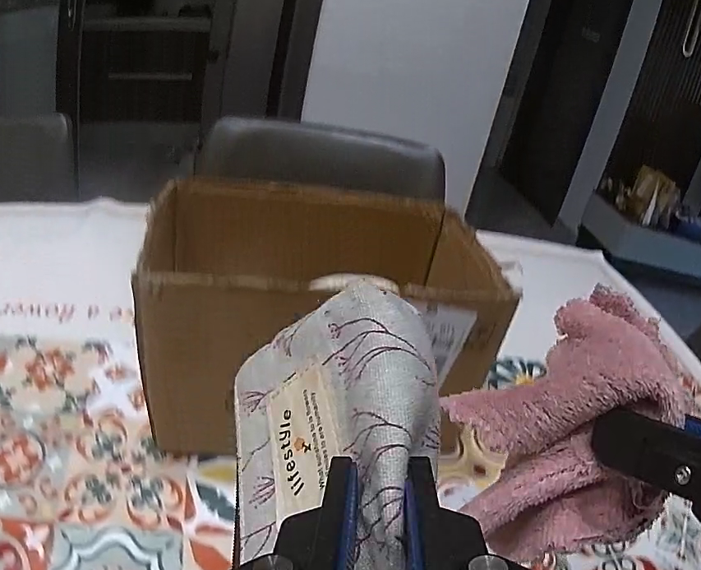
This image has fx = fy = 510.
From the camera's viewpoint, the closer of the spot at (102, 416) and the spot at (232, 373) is the spot at (232, 373).
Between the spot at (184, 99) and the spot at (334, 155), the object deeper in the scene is the spot at (184, 99).
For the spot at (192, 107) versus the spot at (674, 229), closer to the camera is the spot at (674, 229).
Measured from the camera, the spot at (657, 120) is 2.3 metres away.
